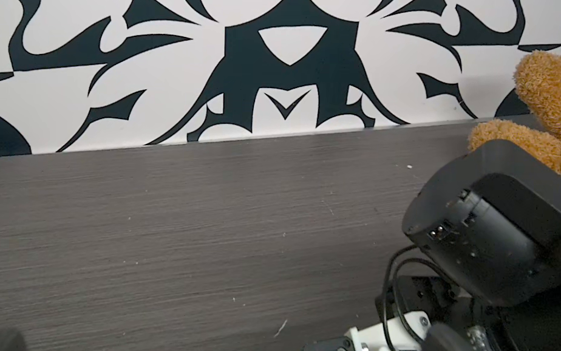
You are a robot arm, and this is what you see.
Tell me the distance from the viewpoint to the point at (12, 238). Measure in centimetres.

47.3 centimetres.

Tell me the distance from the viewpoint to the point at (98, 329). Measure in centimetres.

40.4 centimetres.

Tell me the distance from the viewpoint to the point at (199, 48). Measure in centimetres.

62.8 centimetres.

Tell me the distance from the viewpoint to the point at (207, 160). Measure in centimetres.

65.1 centimetres.

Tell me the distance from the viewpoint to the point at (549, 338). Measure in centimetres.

23.5 centimetres.

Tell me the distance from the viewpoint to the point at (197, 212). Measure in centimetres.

55.4 centimetres.

